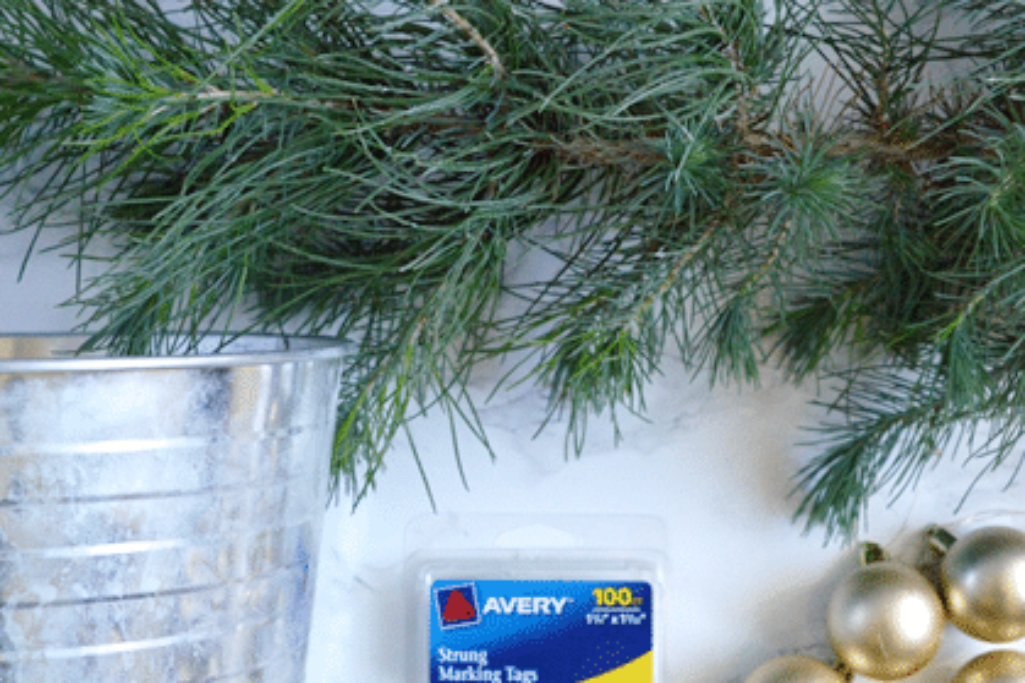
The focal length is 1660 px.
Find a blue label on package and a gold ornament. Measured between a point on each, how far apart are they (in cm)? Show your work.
Blue label on package: pixel (541, 635), depth ~ 54.6 cm
Gold ornament: pixel (884, 618), depth ~ 52.2 cm
Difference across the image ~ 10.8 cm
Depth difference = 54.6 - 52.2 = 2.4 cm
Straight-line distance = sqrt(difference across the image**2 + depth difference**2) = sqrt(10.8**2 + 2.4**2) = 11.1 cm
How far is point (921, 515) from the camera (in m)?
0.553
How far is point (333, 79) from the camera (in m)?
0.469
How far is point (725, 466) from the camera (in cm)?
55.5
